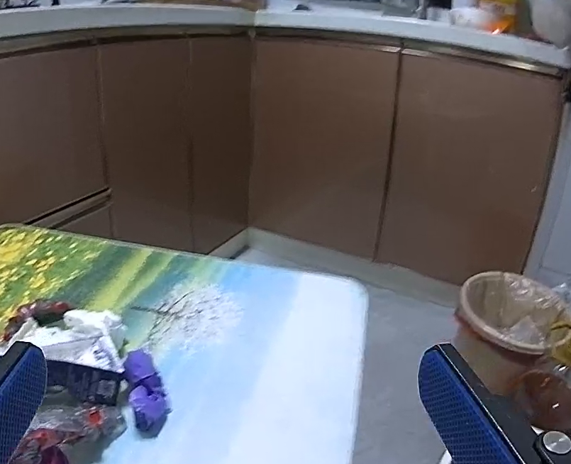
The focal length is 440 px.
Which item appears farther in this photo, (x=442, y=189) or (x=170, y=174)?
(x=442, y=189)

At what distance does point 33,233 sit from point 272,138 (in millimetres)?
876

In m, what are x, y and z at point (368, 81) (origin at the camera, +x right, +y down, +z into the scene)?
(0.236, -0.410, 1.149)

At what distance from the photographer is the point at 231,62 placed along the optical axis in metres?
1.18

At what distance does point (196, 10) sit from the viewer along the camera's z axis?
0.96 metres

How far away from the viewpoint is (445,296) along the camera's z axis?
4.220 feet

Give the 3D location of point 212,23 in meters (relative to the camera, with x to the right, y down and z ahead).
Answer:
(-0.178, -0.539, 1.034)

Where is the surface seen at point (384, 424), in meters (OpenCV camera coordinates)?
(0.229, 0.424, 0.891)

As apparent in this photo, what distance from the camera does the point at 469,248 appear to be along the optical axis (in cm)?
119.6

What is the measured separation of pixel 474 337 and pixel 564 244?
358 mm

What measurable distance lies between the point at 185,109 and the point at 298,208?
0.52 m

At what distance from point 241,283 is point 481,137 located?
84.4cm

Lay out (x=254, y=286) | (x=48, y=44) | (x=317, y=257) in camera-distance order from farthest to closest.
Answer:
(x=317, y=257), (x=48, y=44), (x=254, y=286)

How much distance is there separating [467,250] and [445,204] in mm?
153

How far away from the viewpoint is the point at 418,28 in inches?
40.20

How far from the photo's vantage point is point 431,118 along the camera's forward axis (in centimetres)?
110.9

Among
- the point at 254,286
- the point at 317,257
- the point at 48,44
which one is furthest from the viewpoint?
the point at 317,257

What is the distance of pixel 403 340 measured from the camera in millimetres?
1162

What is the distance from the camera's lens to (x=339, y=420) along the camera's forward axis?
351 mm

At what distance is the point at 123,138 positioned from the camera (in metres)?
0.89

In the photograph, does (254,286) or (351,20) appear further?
(351,20)

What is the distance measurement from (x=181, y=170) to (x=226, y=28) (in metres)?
0.42

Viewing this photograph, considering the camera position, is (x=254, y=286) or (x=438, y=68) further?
(x=438, y=68)
